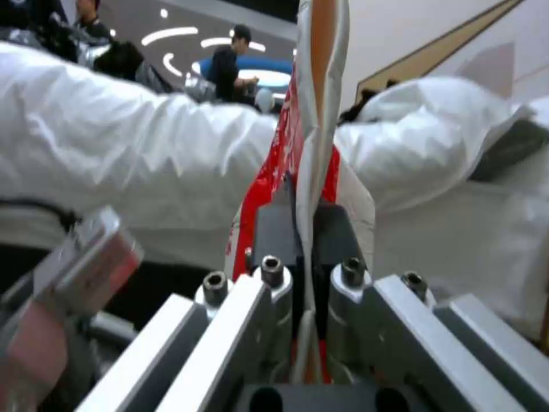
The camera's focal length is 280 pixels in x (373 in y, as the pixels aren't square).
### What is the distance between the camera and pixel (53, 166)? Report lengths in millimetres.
approx. 386 mm

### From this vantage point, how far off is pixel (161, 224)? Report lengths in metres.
approx. 0.43 m

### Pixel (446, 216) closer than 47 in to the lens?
yes

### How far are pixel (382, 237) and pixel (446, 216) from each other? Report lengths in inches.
approx. 6 in

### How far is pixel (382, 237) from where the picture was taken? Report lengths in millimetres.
approx. 518 mm

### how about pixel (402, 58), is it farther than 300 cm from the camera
no

